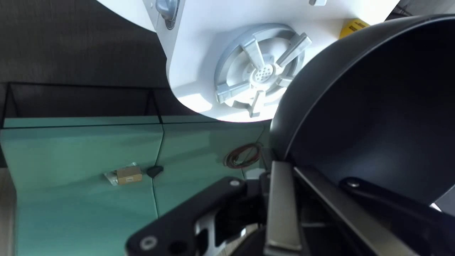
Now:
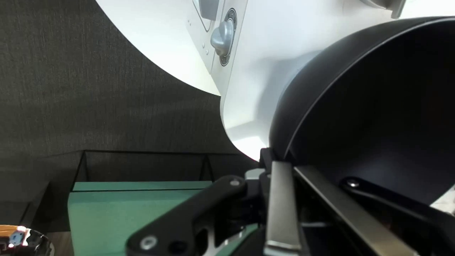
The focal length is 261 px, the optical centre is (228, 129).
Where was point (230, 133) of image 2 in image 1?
[175, 91]
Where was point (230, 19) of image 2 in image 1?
out of view
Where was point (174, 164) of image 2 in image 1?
[116, 99]
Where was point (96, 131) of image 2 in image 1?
[21, 61]
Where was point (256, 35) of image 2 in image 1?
[198, 9]
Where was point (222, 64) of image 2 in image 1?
[168, 28]
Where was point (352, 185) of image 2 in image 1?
on the gripper
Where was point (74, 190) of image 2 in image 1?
[5, 126]
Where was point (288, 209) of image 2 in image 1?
on the gripper
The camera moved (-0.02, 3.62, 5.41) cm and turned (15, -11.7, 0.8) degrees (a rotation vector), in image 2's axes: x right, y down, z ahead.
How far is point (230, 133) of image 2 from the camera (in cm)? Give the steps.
Same point in image 1: (175, 91)
Lens distortion: small
Without the rotation = (175, 91) rotated by (-15, 11.7, -0.8) degrees = (229, 160)
Shift in y = 160 - 133 = 27 px
Pixels from centre = 160 - 129 = 31 px
Depth = (focal length * move down - pixels from centre * move ahead) / shift = (261 * 3.62 - 31 * 5.41) / 27 = (944.82 - 167.71) / 27 = 777.11 / 27 = 28.8 cm
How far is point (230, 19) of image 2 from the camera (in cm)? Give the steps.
Same point in image 1: out of view, so can't triangulate
Depth by eye ≈ 26.9 cm
